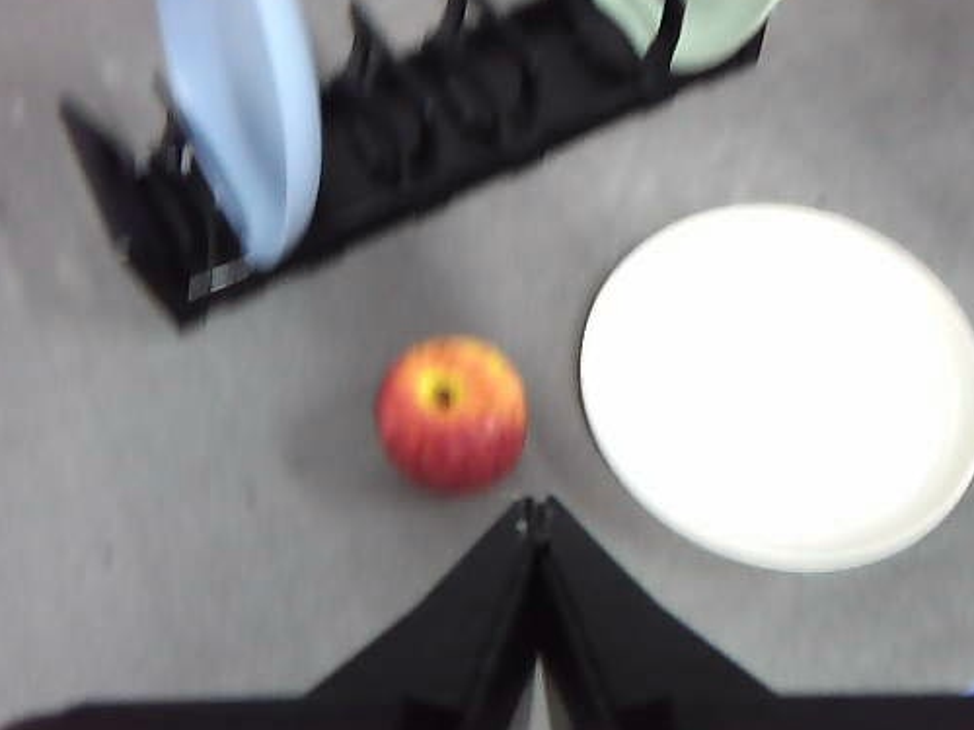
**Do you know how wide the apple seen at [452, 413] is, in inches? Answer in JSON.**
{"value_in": 2.8}

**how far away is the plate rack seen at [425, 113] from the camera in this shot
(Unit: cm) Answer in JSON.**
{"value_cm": 49.2}

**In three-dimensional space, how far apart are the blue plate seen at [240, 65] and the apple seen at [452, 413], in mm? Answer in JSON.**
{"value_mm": 248}

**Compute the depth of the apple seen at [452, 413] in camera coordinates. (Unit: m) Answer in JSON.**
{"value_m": 0.405}

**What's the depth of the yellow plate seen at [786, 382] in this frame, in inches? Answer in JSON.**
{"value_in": 18.4}

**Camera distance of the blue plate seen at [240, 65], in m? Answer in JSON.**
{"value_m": 0.500}

